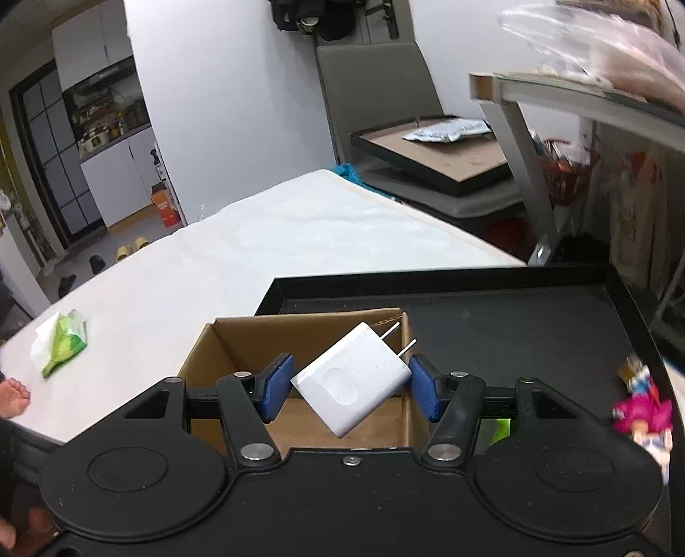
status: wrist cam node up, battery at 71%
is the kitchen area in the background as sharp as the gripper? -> No, the background kitchen area looks softer than the gripper.
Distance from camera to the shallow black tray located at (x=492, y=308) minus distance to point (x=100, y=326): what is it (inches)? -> -4.5 inches.
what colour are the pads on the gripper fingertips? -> Blue
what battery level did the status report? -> The status reported the battery at 71%.
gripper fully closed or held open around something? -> Partly open, gripping a charger
